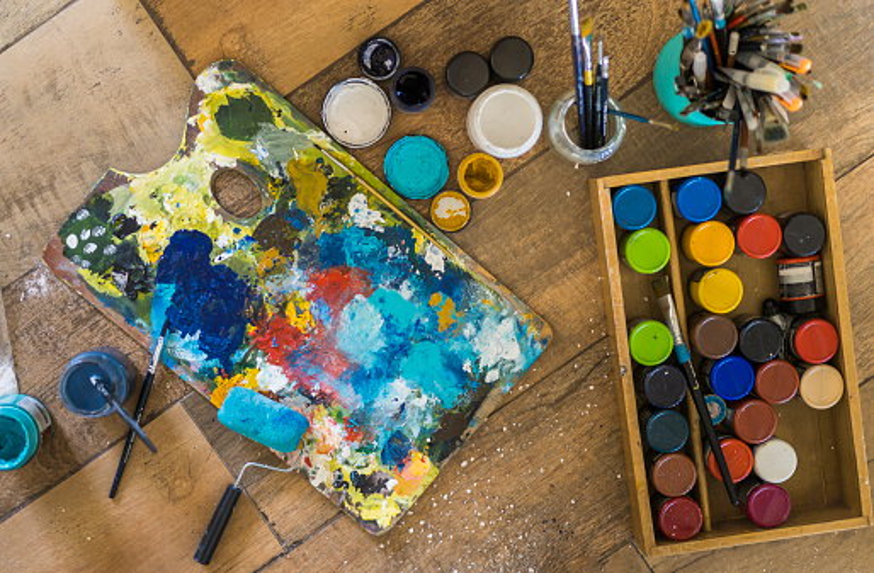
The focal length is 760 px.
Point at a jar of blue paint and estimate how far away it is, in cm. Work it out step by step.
Pixel: (84, 386)
Opposite edges: (63, 403), (130, 359)
Size in pixels = √((130 - 63)² + (403 - 359)²) = 80 px
Physical size ≈ 6.8 cm
Depth = focal length · physical size / size in pixels = 760 · 6.8 / 80 = 64.6 cm
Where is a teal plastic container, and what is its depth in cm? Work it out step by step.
Pixel: (670, 87)
Opposite edges: (662, 48), (692, 126)
Size in pixels = √((692 - 662)² + (126 - 48)²) = 84 px
Physical size ≈ 7.0 cm
Depth = focal length · physical size / size in pixels = 760 · 7.0 / 84 = 63.3 cm
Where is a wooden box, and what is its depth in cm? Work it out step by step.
Pixel: (798, 422)
Opposite edges: (706, 164), (777, 538)
Size in pixels = √((777 - 706)² + (538 - 164)²) = 381 px
Physical size ≈ 33.1 cm
Depth = focal length · physical size / size in pixels = 760 · 33.1 / 381 = 66.0 cm
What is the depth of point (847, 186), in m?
0.68
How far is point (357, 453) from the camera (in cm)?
67.0
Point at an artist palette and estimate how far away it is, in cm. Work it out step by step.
Pixel: (303, 293)
Opposite edges: (109, 170), (476, 422)
Size in pixels = √((476 - 109)² + (422 - 170)²) = 445 px
Physical size ≈ 39.0 cm
Depth = focal length · physical size / size in pixels = 760 · 39.0 / 445 = 66.6 cm
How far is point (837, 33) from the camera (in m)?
0.66
